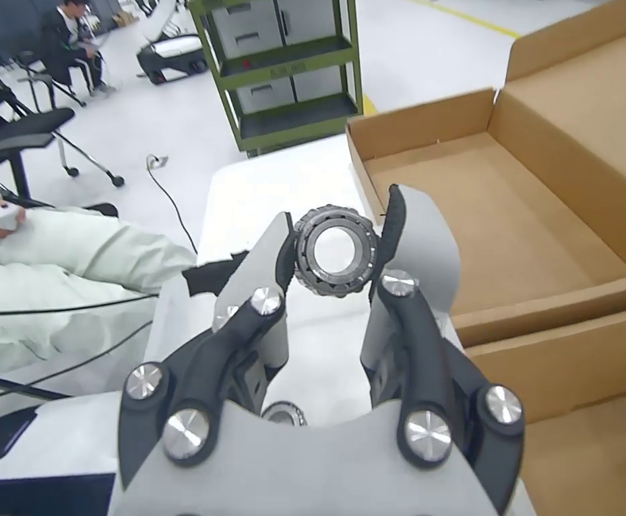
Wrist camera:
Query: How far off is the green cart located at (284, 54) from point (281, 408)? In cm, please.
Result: 155
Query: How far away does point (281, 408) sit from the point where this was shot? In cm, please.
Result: 26
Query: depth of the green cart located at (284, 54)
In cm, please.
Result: 139
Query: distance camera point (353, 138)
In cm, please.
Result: 43
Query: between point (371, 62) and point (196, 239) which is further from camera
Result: point (371, 62)
